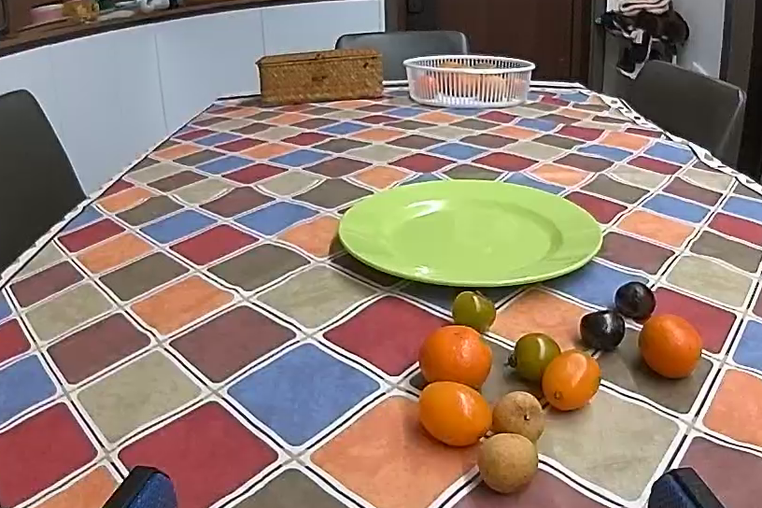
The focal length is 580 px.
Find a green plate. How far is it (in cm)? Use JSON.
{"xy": [443, 232], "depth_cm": 49.5}
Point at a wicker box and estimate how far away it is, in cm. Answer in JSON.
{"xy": [328, 72], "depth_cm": 107.5}
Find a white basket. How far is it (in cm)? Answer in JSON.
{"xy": [473, 80], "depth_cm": 99.6}
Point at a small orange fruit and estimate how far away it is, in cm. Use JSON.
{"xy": [571, 380], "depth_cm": 28.9}
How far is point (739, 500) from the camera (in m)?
0.23
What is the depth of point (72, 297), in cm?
42.4
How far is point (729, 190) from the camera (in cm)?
63.1
